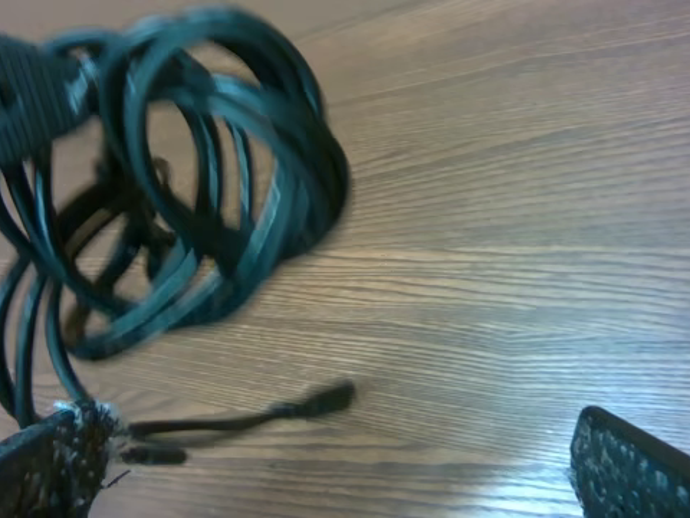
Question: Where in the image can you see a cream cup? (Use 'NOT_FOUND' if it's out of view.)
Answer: NOT_FOUND

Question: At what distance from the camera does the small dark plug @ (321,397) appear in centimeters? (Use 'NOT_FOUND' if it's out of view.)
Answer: 39.3

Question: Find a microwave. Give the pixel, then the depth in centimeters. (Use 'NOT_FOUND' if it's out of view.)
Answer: NOT_FOUND

